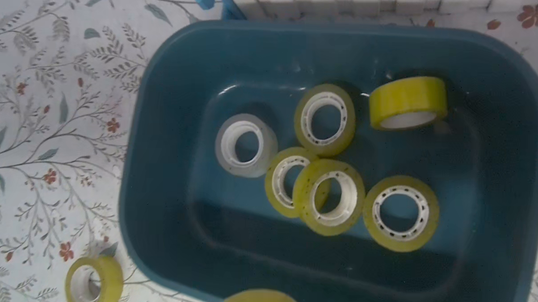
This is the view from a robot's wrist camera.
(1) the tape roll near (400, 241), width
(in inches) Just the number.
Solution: 1.9
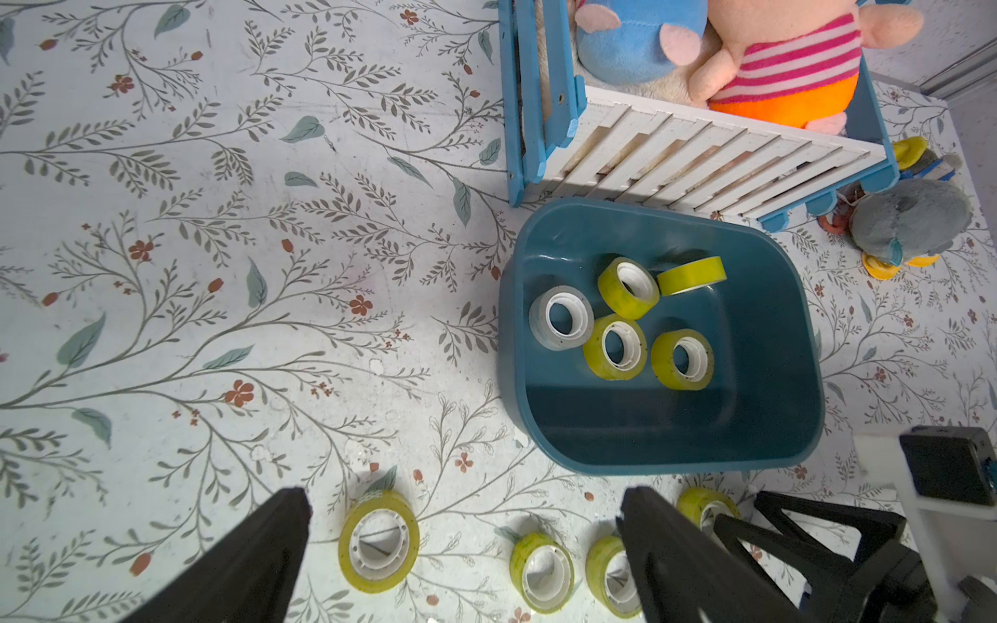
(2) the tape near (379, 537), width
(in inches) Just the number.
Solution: 1.8
